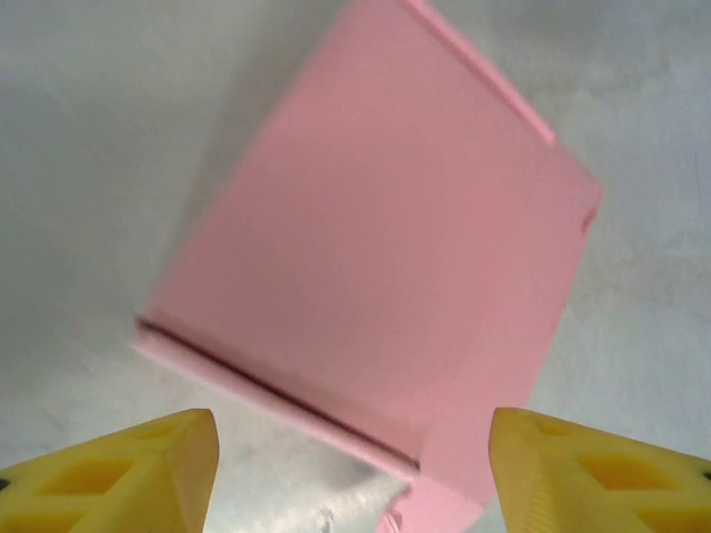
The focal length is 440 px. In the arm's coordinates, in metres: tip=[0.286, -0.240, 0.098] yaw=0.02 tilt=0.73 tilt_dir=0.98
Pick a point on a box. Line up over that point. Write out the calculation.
Box: at (378, 244)
Spot straight below the gripper: (288, 401)
Error right in the image: about 0.030 m
Error up in the image: about 0.048 m
Image right, in the arm's axes = (cos(yaw), sin(yaw)) = (cos(0.02), sin(0.02)) = (1.000, 0.020)
Image up, in the arm's axes = (-sin(yaw), cos(yaw)) = (-0.020, 1.000)
Move = error right * image right + error up * image up = 0.030 * (1.000, 0.020) + 0.048 * (-0.020, 1.000) = (0.029, 0.049) m
New position = tip + move = (0.286, -0.240) + (0.029, 0.049) = (0.315, -0.191) m
Distance to move = sqrt(0.029^2 + 0.049^2) = 0.057 m
Lined up already (within 0.02 m)? 0.057 >= 0.02, so no
